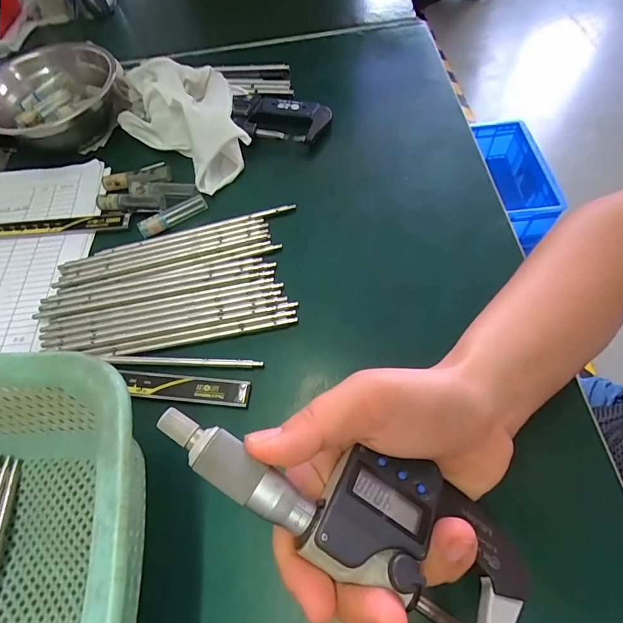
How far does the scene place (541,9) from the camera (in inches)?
62.09

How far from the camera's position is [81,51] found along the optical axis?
367 millimetres

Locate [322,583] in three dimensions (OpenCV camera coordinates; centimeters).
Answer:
(0.4, 9.8, 14.6)

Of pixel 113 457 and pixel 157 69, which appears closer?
pixel 113 457

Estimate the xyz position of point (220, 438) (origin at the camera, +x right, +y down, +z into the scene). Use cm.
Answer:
(-3.5, 4.9, 15.9)

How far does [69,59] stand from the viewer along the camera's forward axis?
371mm

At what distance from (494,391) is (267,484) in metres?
0.102

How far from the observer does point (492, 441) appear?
17.5 cm

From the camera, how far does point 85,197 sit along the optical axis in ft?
1.143

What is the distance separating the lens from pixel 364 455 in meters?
0.168

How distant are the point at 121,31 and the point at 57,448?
51.6 centimetres

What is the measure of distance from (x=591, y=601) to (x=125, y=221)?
0.390 m

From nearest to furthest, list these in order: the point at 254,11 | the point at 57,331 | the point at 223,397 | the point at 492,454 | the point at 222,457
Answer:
the point at 222,457 → the point at 492,454 → the point at 223,397 → the point at 57,331 → the point at 254,11

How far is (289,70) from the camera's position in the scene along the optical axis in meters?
0.408

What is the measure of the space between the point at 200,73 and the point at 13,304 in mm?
252

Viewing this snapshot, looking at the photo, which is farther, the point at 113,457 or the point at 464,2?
the point at 464,2

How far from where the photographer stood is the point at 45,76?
0.371 metres

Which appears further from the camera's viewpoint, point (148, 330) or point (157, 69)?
point (157, 69)

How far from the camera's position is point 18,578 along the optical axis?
219 millimetres

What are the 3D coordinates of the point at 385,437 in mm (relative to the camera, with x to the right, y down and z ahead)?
(30, 50, 163)

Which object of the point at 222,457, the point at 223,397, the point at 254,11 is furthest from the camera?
the point at 254,11

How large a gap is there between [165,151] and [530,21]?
185.1cm
